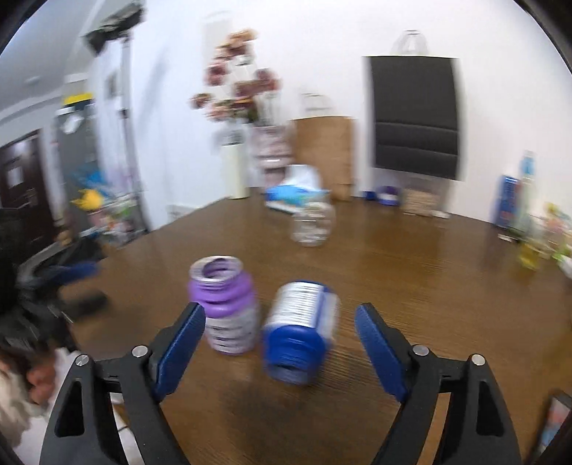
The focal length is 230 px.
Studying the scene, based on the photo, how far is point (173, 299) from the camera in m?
0.304

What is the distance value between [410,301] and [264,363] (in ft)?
0.698

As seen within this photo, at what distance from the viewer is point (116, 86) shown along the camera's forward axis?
1.225 metres

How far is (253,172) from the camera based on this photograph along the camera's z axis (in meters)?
0.915

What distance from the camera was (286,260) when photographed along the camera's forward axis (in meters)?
0.393

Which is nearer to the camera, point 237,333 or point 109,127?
point 237,333

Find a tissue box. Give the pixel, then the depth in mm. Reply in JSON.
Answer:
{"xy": [295, 195], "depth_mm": 572}

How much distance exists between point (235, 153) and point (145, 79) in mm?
1132

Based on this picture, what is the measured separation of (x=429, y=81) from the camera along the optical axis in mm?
374

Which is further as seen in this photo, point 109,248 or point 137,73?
point 109,248

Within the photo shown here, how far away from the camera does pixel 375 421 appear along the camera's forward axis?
0.446 feet

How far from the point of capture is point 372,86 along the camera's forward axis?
47.5 centimetres

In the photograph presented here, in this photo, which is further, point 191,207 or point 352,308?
point 191,207

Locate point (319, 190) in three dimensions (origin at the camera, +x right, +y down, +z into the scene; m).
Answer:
(0.089, -0.111, 0.590)

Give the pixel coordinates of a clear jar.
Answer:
(313, 223)

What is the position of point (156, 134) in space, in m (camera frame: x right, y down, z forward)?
(-0.814, -0.635, 1.168)

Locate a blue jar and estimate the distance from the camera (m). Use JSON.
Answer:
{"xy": [300, 328], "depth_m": 0.143}

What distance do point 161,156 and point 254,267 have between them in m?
1.244

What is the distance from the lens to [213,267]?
0.686ft

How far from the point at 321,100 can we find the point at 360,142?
19.2 cm
